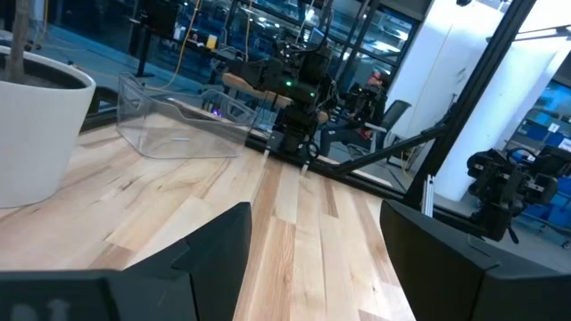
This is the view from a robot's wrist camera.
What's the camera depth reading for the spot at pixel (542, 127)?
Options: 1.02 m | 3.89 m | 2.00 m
3.89 m
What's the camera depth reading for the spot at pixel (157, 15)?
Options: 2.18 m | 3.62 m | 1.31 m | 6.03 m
3.62 m
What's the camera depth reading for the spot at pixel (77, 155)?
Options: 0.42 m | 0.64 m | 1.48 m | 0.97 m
0.42 m
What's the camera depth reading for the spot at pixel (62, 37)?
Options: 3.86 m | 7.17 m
3.86 m
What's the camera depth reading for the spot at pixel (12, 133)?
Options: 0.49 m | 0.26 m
0.26 m
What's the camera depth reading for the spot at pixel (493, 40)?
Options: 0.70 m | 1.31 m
0.70 m
